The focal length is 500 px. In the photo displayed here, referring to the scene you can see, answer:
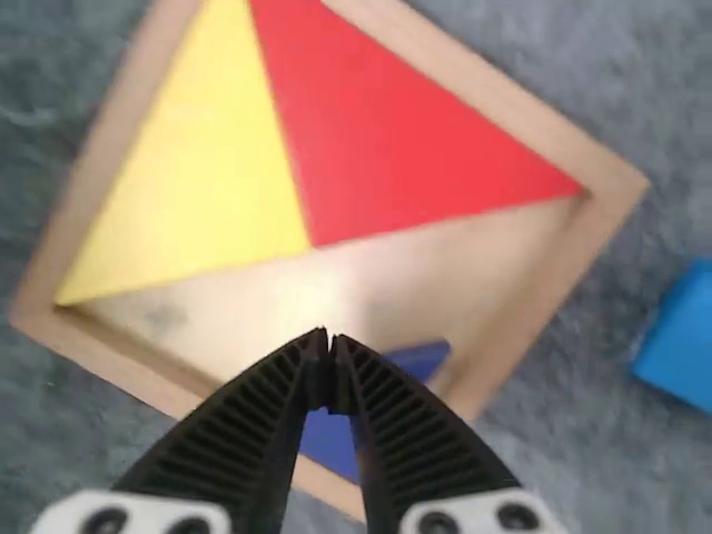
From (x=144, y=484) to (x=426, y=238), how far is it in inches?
3.37

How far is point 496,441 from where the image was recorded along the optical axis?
0.148 metres

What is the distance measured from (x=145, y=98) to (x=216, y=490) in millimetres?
91

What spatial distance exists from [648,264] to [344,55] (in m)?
0.097

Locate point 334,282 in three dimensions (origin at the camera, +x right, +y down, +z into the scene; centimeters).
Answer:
(-0.9, 0.4, 13.6)

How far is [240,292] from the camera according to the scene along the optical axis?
0.136 m

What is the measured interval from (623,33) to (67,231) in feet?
0.482

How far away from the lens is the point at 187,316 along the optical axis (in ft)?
0.449

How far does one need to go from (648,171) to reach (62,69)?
0.150 meters

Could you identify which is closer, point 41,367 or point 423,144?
point 423,144

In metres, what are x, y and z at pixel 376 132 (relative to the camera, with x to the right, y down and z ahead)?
(0.002, -0.033, 0.121)

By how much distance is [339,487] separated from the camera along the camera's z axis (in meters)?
0.143

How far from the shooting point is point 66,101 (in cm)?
12.5

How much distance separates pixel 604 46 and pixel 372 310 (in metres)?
0.089

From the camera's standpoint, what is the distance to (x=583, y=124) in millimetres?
128

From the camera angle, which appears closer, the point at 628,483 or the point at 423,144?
the point at 423,144

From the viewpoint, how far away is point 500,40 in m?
0.124

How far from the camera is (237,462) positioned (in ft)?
0.279

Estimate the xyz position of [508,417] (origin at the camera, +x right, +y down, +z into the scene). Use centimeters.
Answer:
(4.1, 4.4, 14.7)

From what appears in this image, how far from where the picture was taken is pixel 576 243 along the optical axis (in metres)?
0.125
